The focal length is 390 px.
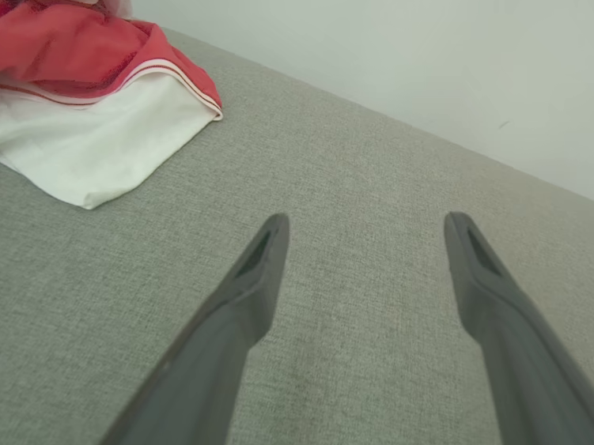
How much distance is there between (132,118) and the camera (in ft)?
0.873

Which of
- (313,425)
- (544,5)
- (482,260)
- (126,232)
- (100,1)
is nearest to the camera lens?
(482,260)

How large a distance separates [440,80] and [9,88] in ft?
1.766

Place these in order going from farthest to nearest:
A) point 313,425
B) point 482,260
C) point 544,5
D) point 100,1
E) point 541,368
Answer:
point 544,5, point 100,1, point 313,425, point 482,260, point 541,368

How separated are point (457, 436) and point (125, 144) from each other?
25.9 cm

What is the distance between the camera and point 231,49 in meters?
0.630

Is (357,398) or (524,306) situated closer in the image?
(524,306)

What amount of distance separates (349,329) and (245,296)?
5.77 inches

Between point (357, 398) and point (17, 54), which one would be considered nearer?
point (357, 398)

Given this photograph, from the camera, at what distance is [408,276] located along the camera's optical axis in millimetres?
251

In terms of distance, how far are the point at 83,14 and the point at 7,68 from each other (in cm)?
8.6

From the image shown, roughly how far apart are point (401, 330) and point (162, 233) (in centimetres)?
14.9

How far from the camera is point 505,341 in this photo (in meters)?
0.071

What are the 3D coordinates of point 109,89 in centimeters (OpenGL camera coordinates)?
(-13.3, 9.6, -29.6)

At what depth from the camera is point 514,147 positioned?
61.8 cm

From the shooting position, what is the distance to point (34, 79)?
0.260 m

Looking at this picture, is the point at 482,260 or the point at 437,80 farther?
the point at 437,80

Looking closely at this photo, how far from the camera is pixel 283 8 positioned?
57.6cm

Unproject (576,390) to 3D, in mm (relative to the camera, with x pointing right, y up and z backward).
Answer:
(47, -29, -57)

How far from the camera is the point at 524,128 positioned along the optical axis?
59.4 centimetres

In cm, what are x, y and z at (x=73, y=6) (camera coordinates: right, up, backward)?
(-16.1, 15.7, -29.7)

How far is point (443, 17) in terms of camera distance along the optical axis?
0.529 m

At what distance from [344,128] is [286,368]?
0.844ft
